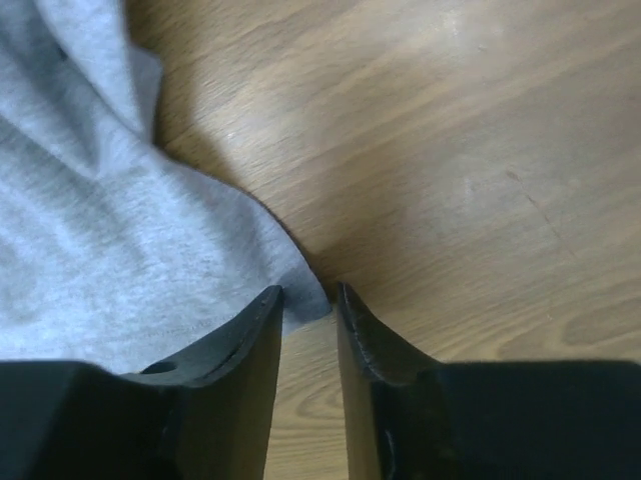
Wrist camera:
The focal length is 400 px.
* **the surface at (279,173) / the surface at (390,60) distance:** 5.0 cm.
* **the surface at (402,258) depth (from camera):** 14.1 cm.
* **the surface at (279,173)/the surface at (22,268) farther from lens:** The surface at (22,268).
